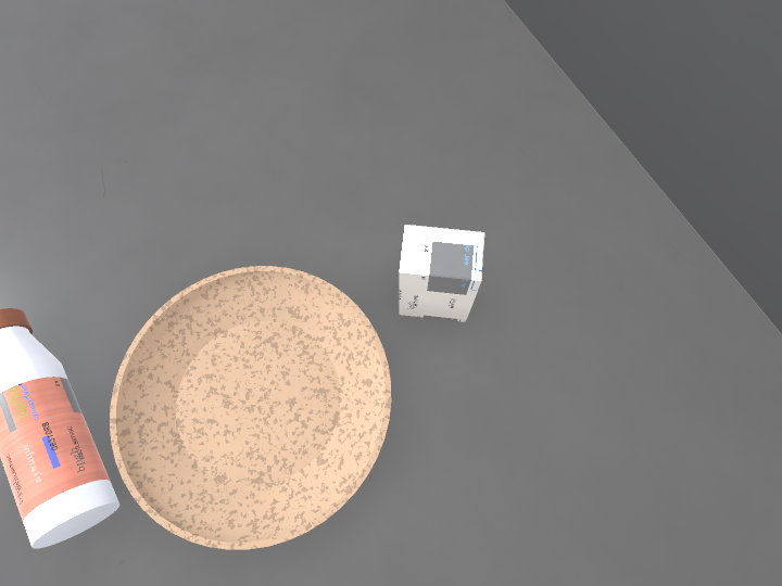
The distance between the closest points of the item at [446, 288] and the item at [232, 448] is 22 millimetres.
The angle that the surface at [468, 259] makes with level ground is 0 deg.
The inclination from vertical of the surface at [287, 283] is 52 deg.
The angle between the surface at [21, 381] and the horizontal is 25 deg.
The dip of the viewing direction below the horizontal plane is 70 deg.
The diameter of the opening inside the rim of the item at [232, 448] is 169 millimetres.
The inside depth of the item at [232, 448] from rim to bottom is 18 millimetres.
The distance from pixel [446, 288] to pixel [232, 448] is 172 millimetres.
